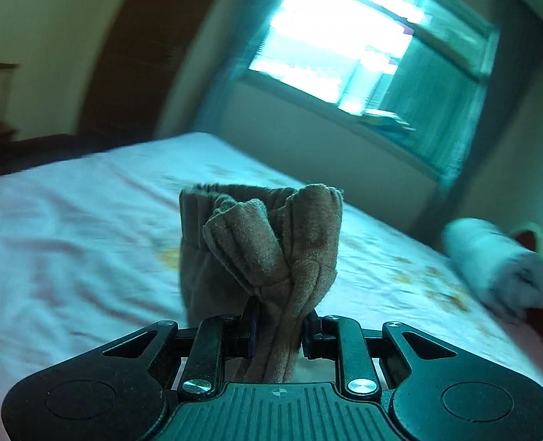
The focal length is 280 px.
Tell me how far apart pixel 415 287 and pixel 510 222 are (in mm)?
1420

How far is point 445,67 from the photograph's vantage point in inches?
64.62

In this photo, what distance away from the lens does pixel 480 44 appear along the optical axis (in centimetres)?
144.4

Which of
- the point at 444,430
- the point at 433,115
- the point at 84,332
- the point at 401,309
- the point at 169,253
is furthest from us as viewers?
the point at 433,115

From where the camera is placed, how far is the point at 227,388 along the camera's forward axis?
0.197 feet

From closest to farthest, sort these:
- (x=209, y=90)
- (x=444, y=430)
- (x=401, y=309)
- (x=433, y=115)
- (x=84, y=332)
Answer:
(x=444, y=430) < (x=84, y=332) < (x=401, y=309) < (x=209, y=90) < (x=433, y=115)

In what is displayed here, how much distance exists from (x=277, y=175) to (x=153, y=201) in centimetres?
85.7

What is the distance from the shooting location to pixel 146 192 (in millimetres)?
559

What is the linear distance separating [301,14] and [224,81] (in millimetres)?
818

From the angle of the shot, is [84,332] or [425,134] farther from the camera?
[425,134]

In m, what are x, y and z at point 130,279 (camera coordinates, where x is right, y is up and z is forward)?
(-0.182, -0.074, 0.326)

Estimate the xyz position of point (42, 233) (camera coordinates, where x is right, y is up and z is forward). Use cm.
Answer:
(-31.8, -1.3, 29.6)

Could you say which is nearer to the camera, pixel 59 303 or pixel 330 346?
pixel 330 346

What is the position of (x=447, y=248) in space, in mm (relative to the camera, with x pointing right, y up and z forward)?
(986, -143, 1360)

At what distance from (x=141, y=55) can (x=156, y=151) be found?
147.5 cm

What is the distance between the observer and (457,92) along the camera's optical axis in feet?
5.577

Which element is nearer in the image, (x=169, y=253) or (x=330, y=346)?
(x=330, y=346)

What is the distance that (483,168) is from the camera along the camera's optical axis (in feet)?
5.300

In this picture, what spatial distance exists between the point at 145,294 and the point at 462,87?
243.7cm

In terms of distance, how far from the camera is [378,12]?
1548 mm

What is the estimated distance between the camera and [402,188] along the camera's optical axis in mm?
1825

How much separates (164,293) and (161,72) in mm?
1911

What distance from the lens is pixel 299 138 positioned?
176.4 cm
